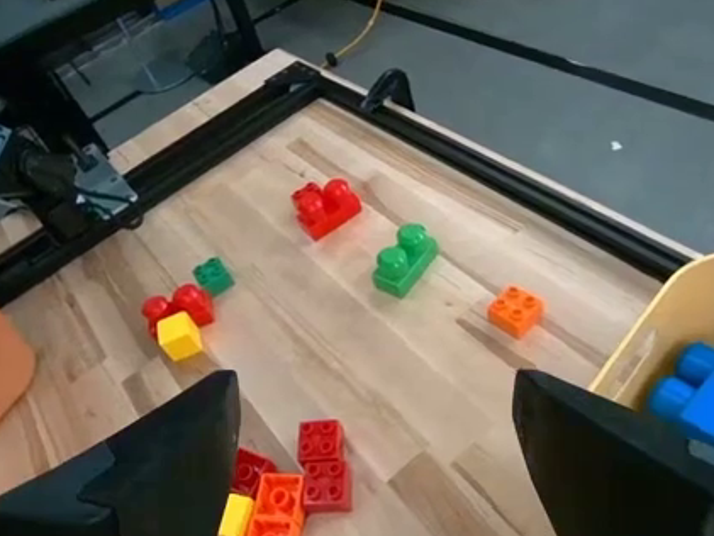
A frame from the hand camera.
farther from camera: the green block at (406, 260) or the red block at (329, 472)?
The green block is the more distant one.
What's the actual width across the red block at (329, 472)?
3.3 cm
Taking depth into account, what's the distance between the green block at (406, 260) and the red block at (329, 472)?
Approximately 20.0 cm.
